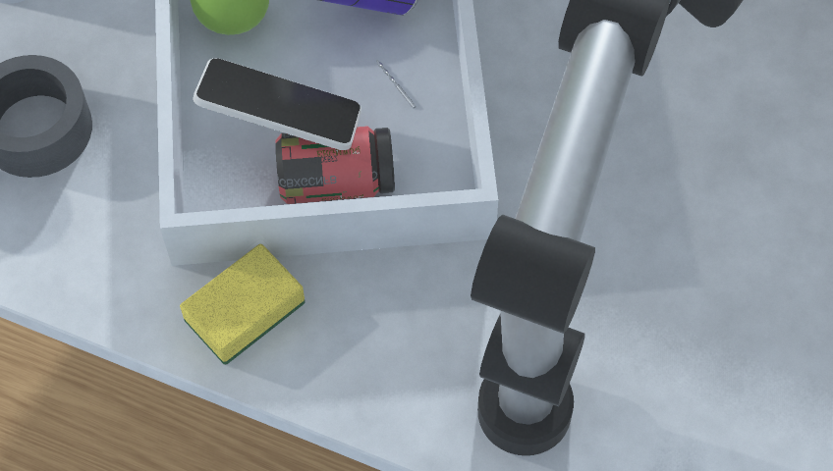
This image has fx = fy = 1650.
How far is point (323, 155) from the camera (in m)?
1.493
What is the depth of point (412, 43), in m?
1.626
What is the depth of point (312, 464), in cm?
238.6
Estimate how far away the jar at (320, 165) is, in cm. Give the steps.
Physical size ≈ 10.4 cm
Edges: (277, 169), (392, 160)
Apparent size = √((392 − 277)² + (169 − 160)²) = 115 px
Depth = focal length × physical size ÷ apparent size = 1650 × 10.4 ÷ 115 = 149.2 cm
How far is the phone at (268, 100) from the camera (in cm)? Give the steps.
Physical size ≈ 14.8 cm
Edges: (200, 79), (356, 128)
Apparent size = √((356 − 200)² + (128 − 79)²) = 164 px
Depth = focal length × physical size ÷ apparent size = 1650 × 14.8 ÷ 164 = 148.9 cm
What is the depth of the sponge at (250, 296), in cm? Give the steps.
Physical size ≈ 9.8 cm
Edges: (200, 337), (286, 269)
Apparent size = √((286 − 200)² + (337 − 269)²) = 110 px
Depth = focal length × physical size ÷ apparent size = 1650 × 9.8 ÷ 110 = 147.0 cm
